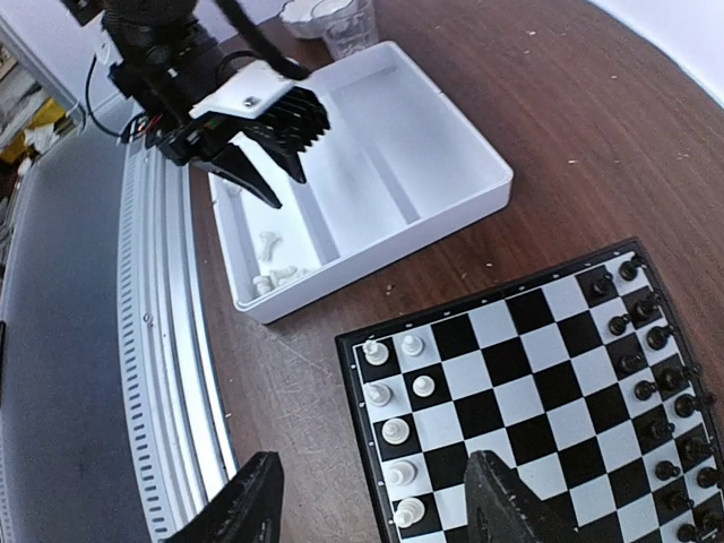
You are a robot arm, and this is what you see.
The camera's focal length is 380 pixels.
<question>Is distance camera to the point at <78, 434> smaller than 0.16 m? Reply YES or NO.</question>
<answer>NO</answer>
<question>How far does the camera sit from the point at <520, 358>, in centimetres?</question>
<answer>27.1</answer>
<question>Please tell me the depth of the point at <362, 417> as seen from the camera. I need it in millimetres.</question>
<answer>279</answer>
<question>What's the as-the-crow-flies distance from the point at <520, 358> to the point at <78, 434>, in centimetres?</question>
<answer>48.9</answer>
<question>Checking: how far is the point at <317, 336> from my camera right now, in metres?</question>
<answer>0.334</answer>
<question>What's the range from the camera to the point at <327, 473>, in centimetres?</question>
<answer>28.1</answer>
